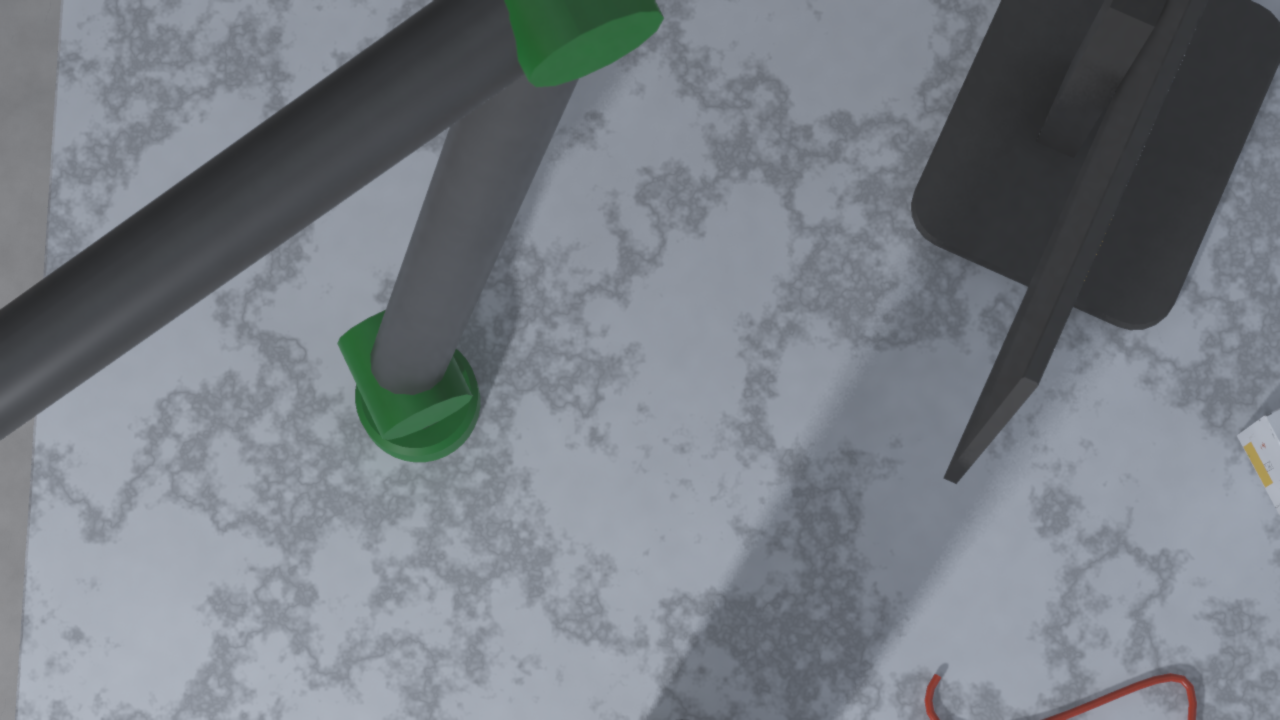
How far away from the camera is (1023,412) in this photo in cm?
168.6

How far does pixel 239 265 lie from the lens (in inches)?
42.25

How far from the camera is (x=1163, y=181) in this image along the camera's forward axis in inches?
66.97

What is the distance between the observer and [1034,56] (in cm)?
171.5

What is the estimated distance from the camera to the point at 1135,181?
5.580 feet

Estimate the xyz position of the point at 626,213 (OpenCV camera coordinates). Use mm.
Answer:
(-8, -89, 1707)

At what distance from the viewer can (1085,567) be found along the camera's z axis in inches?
65.72

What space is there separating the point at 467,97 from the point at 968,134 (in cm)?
71.5

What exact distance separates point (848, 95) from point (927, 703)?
37.2cm

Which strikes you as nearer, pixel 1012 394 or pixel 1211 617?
pixel 1012 394

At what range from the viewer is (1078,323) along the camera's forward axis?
1696mm

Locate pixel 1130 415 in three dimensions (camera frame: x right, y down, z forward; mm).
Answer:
(293, 33, 1686)

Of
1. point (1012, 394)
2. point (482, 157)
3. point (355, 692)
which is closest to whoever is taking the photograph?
point (482, 157)

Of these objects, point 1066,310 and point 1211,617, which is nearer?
point 1066,310

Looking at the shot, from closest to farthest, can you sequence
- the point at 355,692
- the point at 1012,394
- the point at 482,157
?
the point at 482,157, the point at 1012,394, the point at 355,692

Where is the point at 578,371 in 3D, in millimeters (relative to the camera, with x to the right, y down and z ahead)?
(-37, 7, 1690)

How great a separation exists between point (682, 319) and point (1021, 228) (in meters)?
0.211

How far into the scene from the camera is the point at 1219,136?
170.6cm

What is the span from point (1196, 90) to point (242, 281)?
1.933ft

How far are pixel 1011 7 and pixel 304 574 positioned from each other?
54.8 cm

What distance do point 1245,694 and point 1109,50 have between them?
408 millimetres

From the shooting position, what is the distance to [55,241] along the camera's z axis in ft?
5.589

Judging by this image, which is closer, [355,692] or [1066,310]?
[1066,310]
